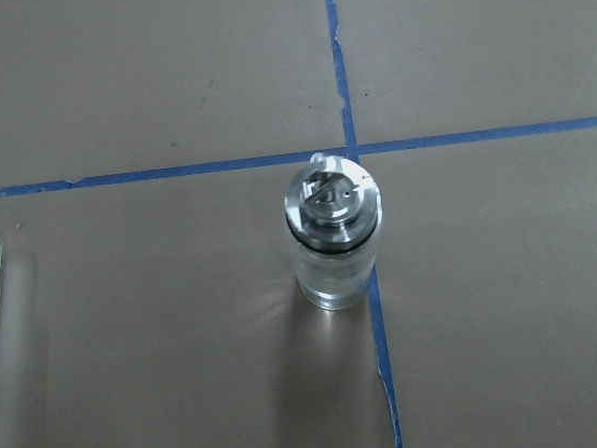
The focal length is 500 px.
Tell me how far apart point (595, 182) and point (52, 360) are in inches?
19.16

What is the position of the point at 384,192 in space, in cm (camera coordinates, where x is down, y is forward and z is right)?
(-2.8, 44.6, 7.7)

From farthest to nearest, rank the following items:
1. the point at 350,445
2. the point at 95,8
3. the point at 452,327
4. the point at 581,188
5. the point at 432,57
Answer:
the point at 95,8, the point at 432,57, the point at 581,188, the point at 452,327, the point at 350,445

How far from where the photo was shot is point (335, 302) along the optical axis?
15.33 inches

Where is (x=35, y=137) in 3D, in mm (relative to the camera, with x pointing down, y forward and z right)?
(-85, 482, -260)

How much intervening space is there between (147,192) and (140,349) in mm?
141

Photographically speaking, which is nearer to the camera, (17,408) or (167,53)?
(17,408)

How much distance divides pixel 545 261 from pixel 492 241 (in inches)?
1.74

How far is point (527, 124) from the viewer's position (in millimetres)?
460

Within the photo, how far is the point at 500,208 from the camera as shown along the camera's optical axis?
43.6 centimetres

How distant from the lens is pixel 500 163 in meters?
0.449

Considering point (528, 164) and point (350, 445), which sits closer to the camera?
point (350, 445)

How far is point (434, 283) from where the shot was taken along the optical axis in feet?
1.372

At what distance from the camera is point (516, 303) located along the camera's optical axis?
41.0 cm

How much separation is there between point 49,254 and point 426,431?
13.83 inches

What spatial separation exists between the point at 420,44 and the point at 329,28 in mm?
92

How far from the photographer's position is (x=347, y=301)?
1.288ft

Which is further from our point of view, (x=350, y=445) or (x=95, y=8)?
(x=95, y=8)

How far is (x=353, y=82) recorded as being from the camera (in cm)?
48.3

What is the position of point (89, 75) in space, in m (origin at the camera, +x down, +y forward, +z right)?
(-0.153, 0.503, -0.215)

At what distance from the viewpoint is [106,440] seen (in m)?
0.390

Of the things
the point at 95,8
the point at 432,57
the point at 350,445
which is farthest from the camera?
the point at 95,8

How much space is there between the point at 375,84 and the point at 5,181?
1.202 feet
